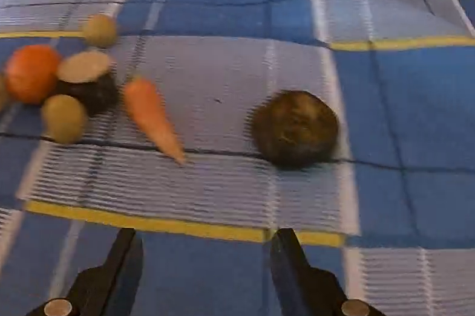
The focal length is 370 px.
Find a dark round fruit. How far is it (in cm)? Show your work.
Pixel: (292, 129)
Opposite edges: (254, 141), (336, 115)
Size in pixels = sqrt((336 - 254)**2 + (141 - 115)**2) = 86 px
Real size ~ 4.6 cm
Distance = focal length * real size / size in pixels = 370 * 4.6 / 86 = 19.8 cm
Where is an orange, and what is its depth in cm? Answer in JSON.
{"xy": [30, 69], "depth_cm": 21.3}
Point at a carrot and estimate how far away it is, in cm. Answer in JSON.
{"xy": [141, 96], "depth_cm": 20.8}
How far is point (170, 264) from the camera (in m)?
0.161
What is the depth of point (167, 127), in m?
0.204
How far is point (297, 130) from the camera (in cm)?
18.3
